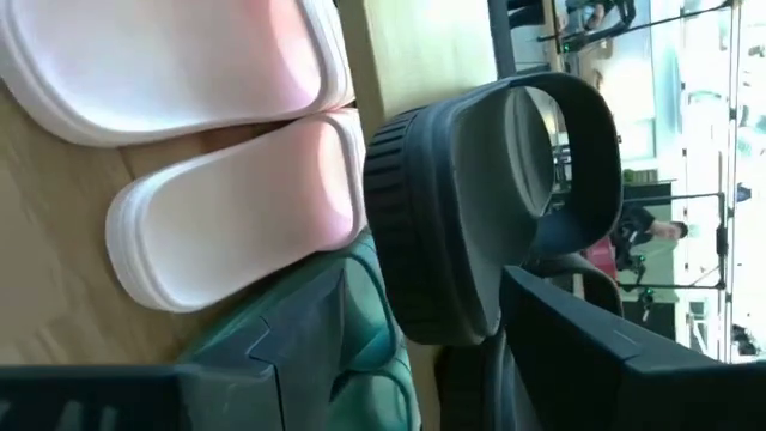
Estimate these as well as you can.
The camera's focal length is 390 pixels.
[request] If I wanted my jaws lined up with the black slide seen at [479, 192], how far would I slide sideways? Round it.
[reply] Right 0.03 m
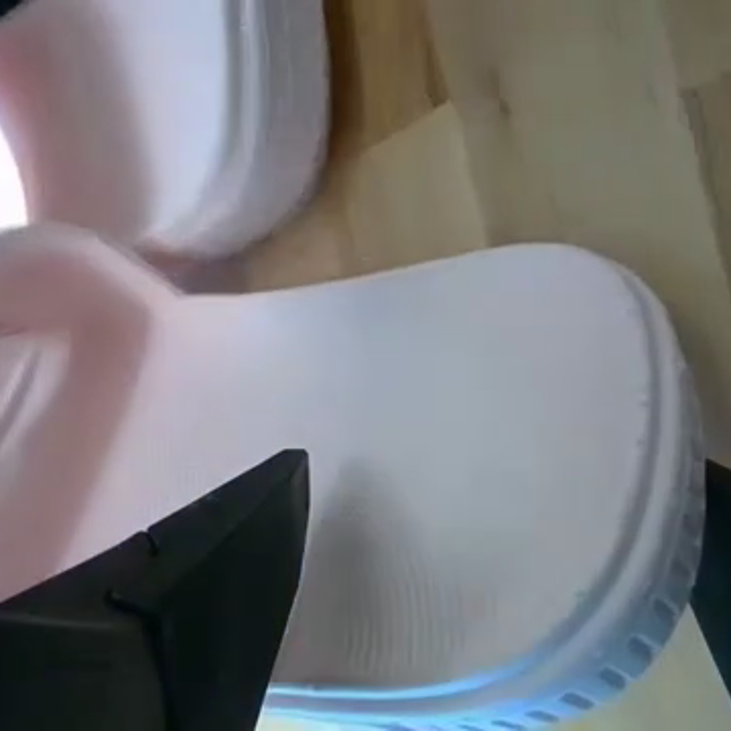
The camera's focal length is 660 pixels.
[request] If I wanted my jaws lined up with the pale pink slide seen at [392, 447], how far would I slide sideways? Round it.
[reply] Left 0.02 m
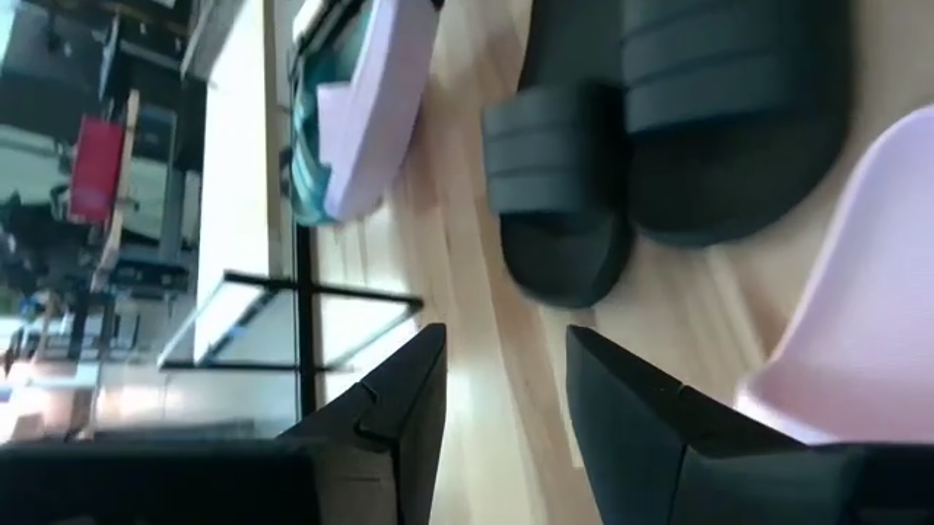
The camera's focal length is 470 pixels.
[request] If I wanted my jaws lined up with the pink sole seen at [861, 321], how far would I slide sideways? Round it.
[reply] Right 0.16 m
